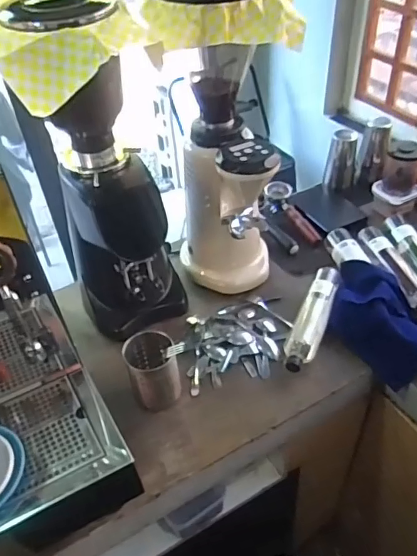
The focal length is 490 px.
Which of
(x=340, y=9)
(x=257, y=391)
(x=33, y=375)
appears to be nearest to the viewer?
(x=33, y=375)

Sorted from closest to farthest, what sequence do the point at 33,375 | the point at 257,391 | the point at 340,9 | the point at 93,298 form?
1. the point at 33,375
2. the point at 257,391
3. the point at 93,298
4. the point at 340,9

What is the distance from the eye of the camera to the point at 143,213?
3.148 feet

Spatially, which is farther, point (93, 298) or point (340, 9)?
point (340, 9)

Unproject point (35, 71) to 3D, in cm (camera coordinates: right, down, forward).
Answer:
(-24.0, -27.8, 73.3)

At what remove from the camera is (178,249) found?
1246mm

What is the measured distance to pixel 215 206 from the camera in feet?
3.477

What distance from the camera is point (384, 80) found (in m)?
1.645

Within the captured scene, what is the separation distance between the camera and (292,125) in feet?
6.614

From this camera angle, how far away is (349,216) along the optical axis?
1451mm

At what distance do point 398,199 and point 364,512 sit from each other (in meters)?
0.841

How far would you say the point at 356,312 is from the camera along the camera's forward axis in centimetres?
101.4

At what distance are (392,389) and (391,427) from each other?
12.7 centimetres

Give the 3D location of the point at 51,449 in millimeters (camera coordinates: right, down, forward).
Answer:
(-232, 258, 700)

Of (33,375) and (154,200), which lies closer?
(33,375)

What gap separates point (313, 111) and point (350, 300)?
3.535ft

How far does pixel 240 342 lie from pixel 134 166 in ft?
1.327

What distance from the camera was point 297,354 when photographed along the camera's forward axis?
38.26 inches

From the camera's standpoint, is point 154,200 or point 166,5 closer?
point 166,5

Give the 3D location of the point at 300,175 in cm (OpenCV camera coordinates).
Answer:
(37.1, -39.3, 203.9)

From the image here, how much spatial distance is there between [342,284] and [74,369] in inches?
23.93

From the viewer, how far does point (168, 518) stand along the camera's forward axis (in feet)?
2.969

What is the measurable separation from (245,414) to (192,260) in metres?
0.429
